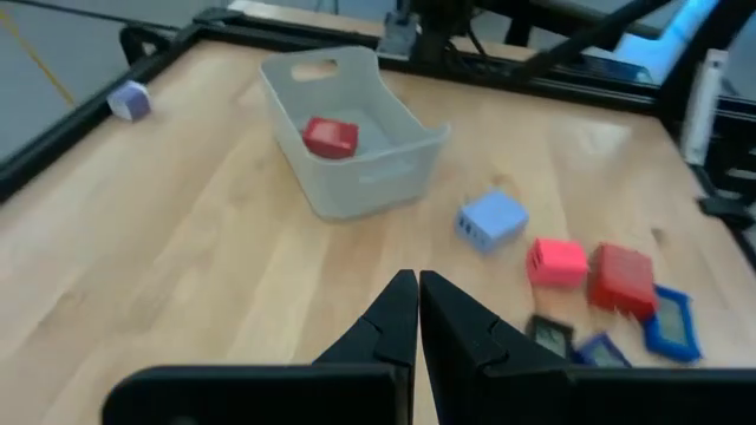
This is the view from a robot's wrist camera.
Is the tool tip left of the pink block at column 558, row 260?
yes
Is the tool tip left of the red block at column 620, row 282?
yes
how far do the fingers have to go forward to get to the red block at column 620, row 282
18.9 cm more.
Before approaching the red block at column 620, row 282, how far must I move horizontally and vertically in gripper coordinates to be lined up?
It's 19.3 cm right and 10.8 cm down in the gripper's frame.
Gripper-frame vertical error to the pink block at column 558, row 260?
The gripper should go 9.2 cm down.
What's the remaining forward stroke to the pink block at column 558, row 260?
Approx. 19.9 cm.
